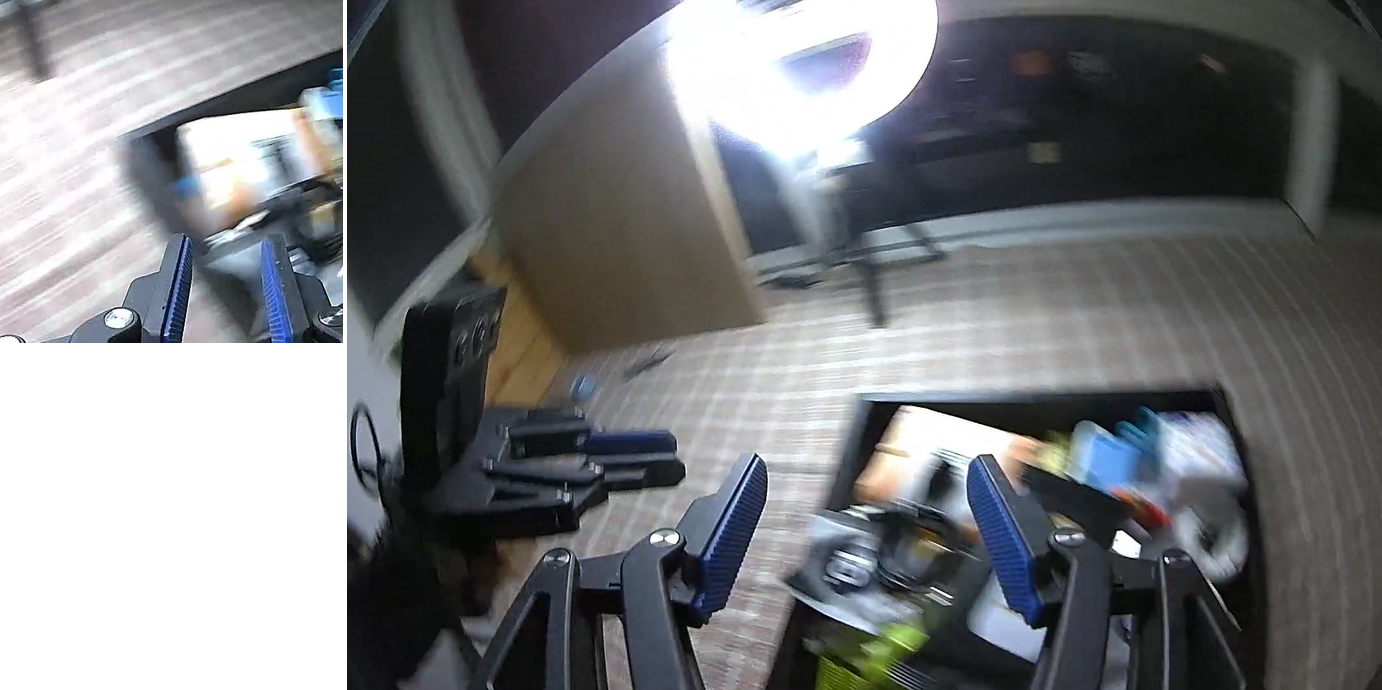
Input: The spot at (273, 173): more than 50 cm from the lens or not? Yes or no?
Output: no
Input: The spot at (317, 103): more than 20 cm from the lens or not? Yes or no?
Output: yes
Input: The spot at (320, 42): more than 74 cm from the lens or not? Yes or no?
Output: no
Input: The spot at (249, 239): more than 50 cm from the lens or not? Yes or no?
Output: no
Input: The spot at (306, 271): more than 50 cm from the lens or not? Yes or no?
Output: no
